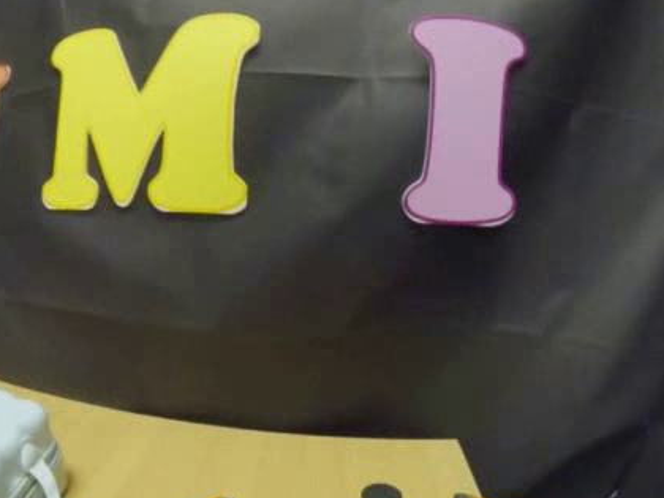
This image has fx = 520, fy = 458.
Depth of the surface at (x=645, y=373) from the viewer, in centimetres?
The camera is 71.1 cm from the surface at (x=645, y=373).
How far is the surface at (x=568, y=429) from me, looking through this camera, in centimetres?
Looks like 72.4 cm.
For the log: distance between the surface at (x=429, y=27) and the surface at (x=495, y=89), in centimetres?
About 13.7 cm, straight-line.
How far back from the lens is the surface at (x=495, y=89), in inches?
Roughly 25.2 in.
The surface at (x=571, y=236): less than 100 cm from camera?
yes
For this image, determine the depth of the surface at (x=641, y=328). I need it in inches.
Maybe 27.5 in.
